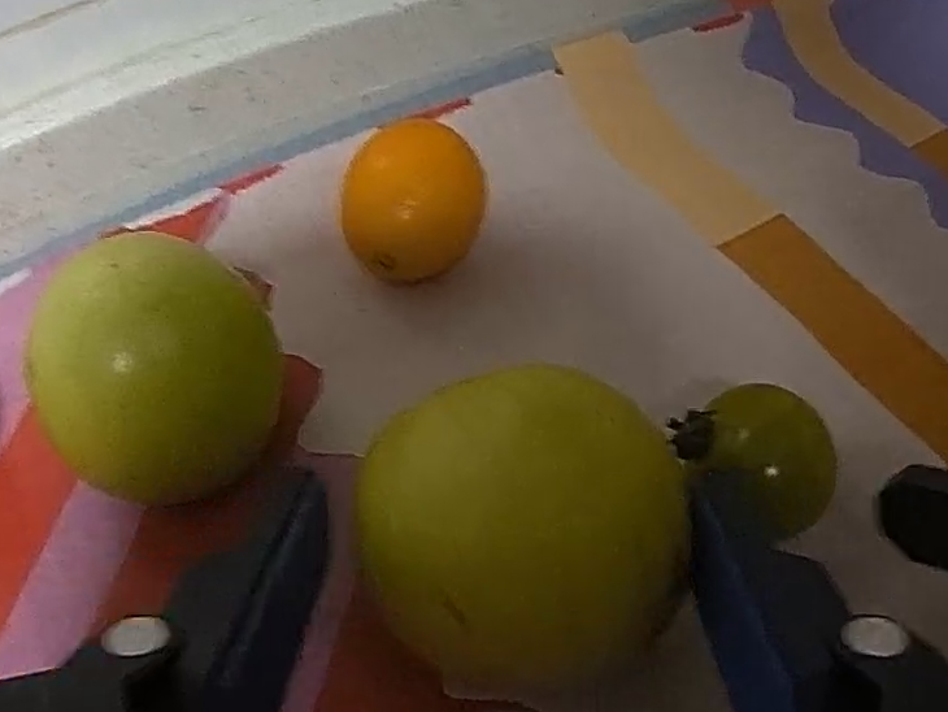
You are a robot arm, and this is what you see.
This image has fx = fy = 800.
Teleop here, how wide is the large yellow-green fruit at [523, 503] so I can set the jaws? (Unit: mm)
Around 45 millimetres, I'd say.
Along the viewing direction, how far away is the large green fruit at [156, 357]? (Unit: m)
It's 0.12 metres away.
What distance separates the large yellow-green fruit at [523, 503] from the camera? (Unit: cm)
Approximately 10 centimetres.
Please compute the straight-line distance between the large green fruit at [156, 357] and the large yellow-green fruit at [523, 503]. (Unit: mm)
Straight line: 66 millimetres.
